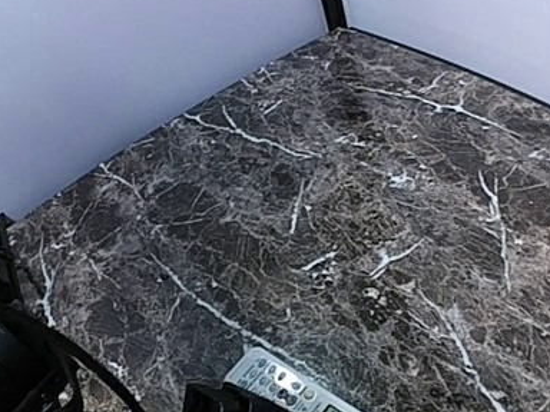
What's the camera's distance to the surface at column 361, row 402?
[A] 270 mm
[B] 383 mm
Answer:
[B]
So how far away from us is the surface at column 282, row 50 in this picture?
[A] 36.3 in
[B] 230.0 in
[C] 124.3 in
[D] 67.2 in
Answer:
[A]
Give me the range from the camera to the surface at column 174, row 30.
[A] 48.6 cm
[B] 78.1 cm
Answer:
[B]
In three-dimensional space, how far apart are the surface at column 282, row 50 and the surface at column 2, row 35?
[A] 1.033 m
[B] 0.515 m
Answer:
[B]
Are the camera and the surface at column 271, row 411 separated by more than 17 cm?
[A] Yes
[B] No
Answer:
[A]
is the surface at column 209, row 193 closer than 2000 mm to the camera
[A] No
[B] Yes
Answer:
[B]
